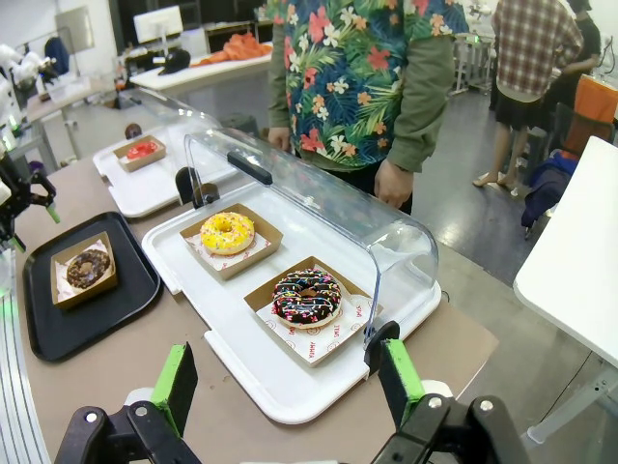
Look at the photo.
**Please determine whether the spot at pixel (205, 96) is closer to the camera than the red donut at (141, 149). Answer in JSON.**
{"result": false}

